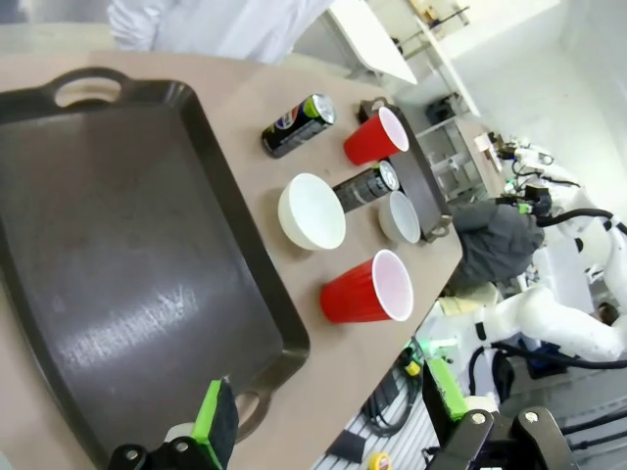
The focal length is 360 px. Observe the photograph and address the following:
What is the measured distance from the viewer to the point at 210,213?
0.382m

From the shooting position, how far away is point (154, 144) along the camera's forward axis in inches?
14.38

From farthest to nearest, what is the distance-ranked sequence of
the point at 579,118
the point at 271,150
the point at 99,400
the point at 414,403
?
the point at 579,118 > the point at 414,403 > the point at 271,150 > the point at 99,400

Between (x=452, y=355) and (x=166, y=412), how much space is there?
2.208 ft

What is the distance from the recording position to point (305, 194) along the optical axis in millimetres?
447

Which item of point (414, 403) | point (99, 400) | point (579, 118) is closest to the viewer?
point (99, 400)

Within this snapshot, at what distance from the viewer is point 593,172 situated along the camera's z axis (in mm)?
2983

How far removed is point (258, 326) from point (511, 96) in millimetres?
4276

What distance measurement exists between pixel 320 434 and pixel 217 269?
0.226 metres

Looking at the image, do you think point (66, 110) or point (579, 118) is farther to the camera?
point (579, 118)

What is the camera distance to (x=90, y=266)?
0.275m

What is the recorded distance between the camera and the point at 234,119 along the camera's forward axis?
453 mm

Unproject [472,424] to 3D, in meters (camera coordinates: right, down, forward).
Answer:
(0.044, 0.048, 0.078)

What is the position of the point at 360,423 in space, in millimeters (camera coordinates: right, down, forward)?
(102, 340, 605)

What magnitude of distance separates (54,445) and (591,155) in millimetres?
4540

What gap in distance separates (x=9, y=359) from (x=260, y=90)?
0.484m

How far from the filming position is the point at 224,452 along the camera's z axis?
101 millimetres

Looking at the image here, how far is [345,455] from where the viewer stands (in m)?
0.547

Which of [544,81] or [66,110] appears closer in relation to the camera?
[66,110]

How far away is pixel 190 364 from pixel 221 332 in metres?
0.052

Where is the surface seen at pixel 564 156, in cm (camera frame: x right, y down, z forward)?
(288.7, -96.4, 314.0)

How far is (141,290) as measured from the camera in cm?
30.3

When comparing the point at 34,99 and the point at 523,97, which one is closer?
the point at 34,99
